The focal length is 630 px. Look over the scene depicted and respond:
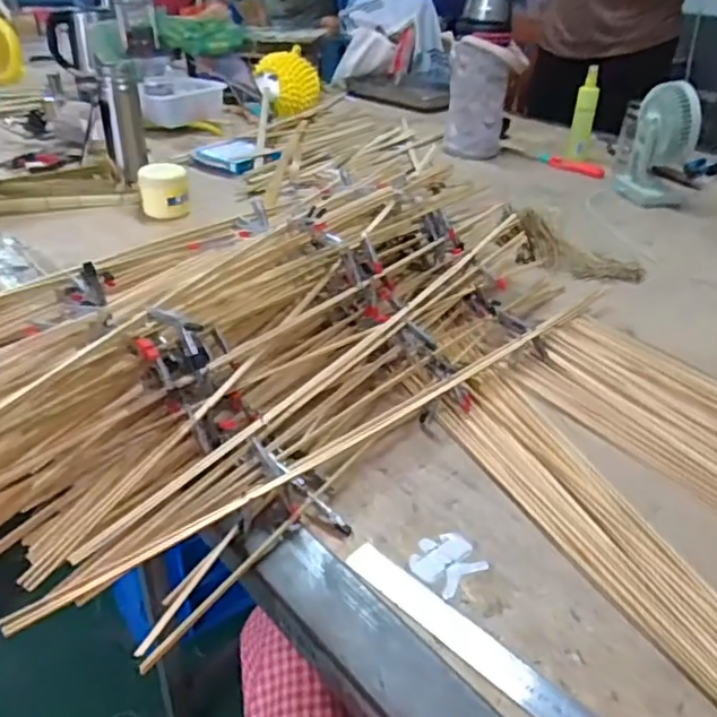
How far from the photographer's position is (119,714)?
1.009 metres

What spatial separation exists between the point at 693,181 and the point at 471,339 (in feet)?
3.044

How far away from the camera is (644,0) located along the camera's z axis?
144.4cm

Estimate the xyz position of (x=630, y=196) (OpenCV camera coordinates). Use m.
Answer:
(0.545, -0.325, 1.273)

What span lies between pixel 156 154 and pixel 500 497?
115.9 centimetres

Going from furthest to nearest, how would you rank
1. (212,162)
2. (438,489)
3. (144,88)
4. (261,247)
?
(144,88) > (212,162) > (261,247) > (438,489)

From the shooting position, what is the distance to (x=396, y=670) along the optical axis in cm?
42.7

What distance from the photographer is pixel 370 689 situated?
417 mm

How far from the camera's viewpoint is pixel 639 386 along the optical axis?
70.3 cm

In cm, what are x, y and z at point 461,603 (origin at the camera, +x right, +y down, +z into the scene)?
(7.8, 18.4, 47.7)

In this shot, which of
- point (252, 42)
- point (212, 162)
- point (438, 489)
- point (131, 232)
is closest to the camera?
point (438, 489)

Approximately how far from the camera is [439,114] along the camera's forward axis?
1830 mm

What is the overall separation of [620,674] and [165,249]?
616 millimetres

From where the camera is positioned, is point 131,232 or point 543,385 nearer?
point 543,385

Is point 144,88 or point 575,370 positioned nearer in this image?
point 575,370

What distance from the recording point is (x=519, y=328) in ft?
2.583

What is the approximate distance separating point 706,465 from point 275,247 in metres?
0.472

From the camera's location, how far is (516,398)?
692 mm

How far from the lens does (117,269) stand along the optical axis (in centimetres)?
70.2

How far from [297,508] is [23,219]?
0.804 metres

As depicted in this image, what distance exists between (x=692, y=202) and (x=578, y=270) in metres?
0.544

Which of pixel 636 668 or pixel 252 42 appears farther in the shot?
pixel 252 42

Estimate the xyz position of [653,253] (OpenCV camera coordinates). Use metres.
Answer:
(0.496, -0.176, 1.068)
